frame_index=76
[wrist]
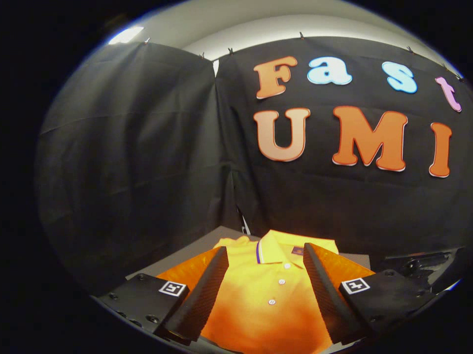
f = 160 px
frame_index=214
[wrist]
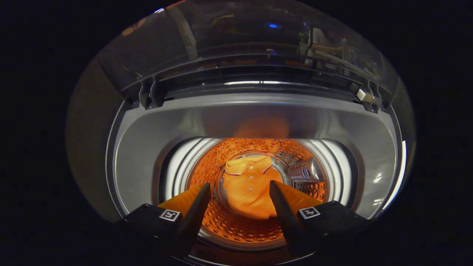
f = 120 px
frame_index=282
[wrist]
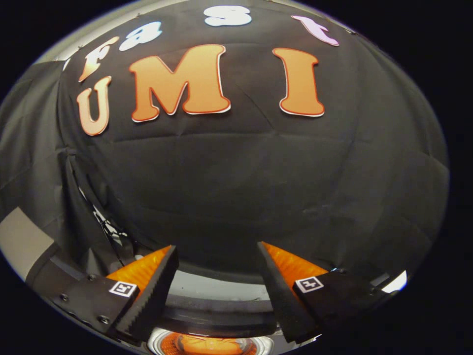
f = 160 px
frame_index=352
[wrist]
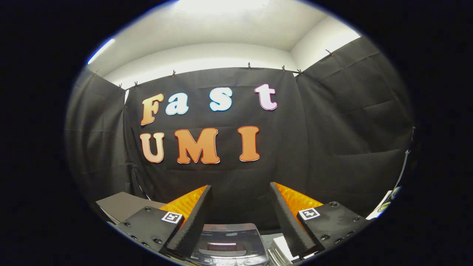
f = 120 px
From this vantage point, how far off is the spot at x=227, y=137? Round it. 96 centimetres
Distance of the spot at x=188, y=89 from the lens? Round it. 104 centimetres
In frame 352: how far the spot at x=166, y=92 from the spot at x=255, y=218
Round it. 172 centimetres
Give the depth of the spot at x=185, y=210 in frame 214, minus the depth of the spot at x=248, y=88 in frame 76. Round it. -88 centimetres
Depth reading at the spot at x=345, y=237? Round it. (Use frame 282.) 64 centimetres
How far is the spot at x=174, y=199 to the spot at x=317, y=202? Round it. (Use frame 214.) 14 centimetres
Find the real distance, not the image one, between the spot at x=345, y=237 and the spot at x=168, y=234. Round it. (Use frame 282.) 97 centimetres
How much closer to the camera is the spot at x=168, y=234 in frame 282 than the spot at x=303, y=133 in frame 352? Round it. 21 centimetres
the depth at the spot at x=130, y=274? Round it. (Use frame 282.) 7 centimetres
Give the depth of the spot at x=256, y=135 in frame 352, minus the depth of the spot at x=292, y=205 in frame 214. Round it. 89 centimetres
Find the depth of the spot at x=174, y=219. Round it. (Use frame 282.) 72 centimetres
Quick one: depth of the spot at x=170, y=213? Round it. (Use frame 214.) 6 centimetres
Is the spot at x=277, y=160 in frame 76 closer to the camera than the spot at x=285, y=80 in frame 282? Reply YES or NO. NO
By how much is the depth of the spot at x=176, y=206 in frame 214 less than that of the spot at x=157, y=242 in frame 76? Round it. 75 centimetres
